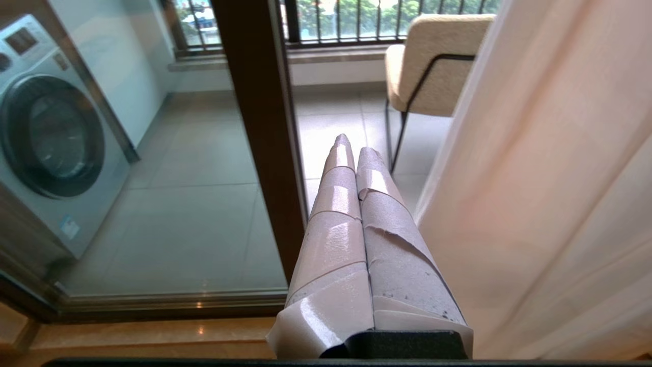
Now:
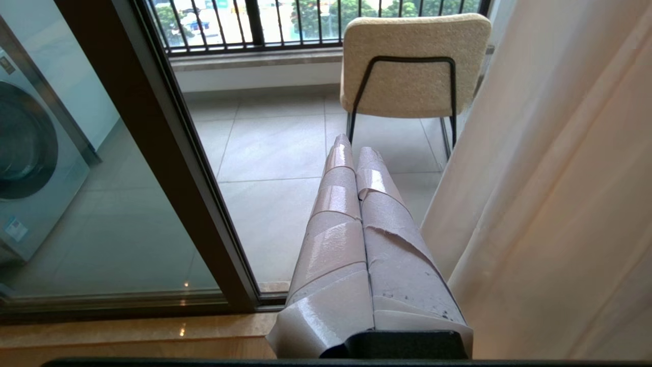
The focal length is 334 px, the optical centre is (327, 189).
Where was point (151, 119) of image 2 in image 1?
[275, 114]
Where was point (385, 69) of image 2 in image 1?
[446, 67]
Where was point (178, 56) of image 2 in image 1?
[213, 53]
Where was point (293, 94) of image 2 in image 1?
[327, 92]
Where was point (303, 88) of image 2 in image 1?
[337, 87]
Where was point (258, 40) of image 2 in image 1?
[294, 37]
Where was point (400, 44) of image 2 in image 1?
[466, 42]
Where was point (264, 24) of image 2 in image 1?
[301, 21]
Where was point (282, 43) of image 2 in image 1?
[319, 40]
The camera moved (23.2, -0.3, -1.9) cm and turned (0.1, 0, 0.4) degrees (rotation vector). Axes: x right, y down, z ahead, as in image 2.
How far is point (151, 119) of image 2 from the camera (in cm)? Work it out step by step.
In image 1: (275, 114)
Lens distortion: small
Corrected for the turn = (275, 114) rotated by (-0.1, 0, -0.4) degrees = (275, 115)
Shift in x = 275 - 151 = 124 px
Pixels from centre = 275 - 327 = -52 px
Depth = (focal length * move right - pixels from centre * move ahead) / shift = (334 * 23.2 - (-52) * (-1.9)) / 124 = (7748.8 - 98.8) / 124 = 7650 / 124 = 61.7 cm
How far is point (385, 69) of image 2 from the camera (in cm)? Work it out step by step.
In image 1: (446, 67)
Lens distortion: small
Corrected for the turn = (446, 67) rotated by (-0.1, 0, -0.4) degrees = (445, 67)
Shift in x = 445 - 385 = 60 px
Pixels from centre = 445 - 327 = 118 px
Depth = (focal length * move right - pixels from centre * move ahead) / shift = (334 * 23.2 - 118 * (-1.9)) / 60 = (7748.8 - (-224.2)) / 60 = 7973 / 60 = 132.9 cm
